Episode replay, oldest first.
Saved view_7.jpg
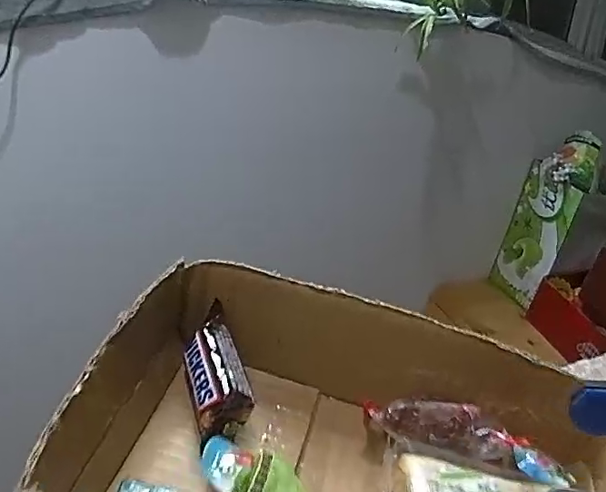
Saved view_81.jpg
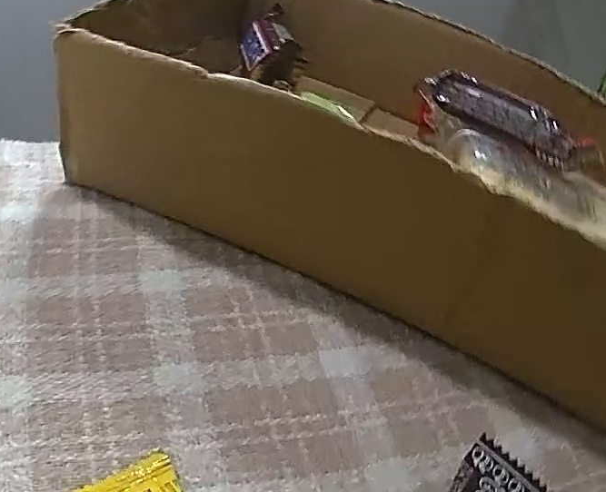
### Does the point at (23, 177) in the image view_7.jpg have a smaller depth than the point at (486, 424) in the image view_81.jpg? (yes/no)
No

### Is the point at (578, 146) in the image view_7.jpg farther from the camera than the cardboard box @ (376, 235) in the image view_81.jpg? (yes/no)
Yes

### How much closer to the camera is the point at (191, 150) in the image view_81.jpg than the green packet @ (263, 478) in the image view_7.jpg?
51mm

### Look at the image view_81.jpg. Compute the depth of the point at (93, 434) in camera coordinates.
127mm

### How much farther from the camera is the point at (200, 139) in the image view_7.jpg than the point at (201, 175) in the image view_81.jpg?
427mm

